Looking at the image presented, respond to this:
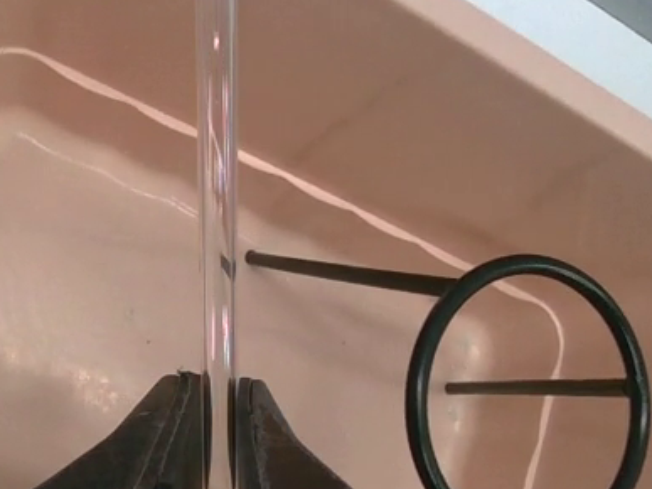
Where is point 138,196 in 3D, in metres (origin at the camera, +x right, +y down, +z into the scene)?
(-0.075, -0.019, 0.287)

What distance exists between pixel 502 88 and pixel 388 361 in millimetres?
158

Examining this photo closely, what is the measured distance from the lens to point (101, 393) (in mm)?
266

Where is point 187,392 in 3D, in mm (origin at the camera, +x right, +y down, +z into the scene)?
(-24, 26, 124)

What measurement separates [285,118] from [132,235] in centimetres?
8.4

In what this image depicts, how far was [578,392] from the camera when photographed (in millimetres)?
245

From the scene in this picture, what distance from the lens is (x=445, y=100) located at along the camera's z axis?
0.209 m

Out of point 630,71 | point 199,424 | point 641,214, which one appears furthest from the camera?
point 630,71

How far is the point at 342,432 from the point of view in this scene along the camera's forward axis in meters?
0.310

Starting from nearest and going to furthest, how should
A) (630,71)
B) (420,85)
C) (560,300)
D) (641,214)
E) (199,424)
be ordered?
1. (199,424)
2. (420,85)
3. (641,214)
4. (560,300)
5. (630,71)

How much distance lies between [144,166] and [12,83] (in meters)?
0.058

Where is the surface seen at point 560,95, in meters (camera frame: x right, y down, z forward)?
(0.059, -0.038, 0.198)

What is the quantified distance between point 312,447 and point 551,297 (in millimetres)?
115

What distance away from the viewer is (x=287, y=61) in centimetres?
21.2

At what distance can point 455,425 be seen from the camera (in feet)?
1.105

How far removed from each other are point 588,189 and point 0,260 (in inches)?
7.89

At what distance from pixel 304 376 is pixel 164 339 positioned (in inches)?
2.45

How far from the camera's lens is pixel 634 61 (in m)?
0.433

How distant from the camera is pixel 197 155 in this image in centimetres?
25.4

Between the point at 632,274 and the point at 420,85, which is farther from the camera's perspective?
the point at 632,274

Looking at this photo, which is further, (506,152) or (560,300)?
(560,300)

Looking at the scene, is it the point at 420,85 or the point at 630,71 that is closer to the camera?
the point at 420,85

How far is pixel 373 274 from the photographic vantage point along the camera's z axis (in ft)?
0.974
